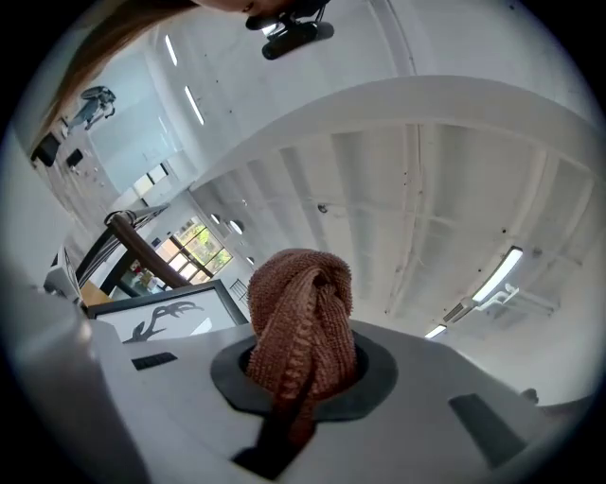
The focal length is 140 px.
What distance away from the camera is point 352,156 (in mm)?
2127

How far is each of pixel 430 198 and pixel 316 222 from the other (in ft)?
9.205

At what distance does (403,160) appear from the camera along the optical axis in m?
1.649

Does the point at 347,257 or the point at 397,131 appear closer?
the point at 397,131

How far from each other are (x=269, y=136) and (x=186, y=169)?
198.11 inches

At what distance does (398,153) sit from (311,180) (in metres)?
1.867

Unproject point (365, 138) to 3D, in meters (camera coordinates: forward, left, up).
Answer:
(1.793, -0.860, 1.602)

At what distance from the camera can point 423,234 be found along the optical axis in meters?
2.158

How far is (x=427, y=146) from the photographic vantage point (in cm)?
130.9

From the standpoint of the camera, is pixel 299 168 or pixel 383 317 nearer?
pixel 299 168

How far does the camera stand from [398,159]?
1.698m

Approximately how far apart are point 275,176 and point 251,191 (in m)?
1.538

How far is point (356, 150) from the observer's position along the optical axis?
2.015 meters

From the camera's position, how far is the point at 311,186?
3201mm

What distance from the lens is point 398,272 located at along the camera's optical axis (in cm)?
320.0

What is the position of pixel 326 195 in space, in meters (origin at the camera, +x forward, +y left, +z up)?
(3.111, -0.406, 1.101)

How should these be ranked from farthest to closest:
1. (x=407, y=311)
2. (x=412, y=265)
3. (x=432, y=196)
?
(x=407, y=311), (x=412, y=265), (x=432, y=196)
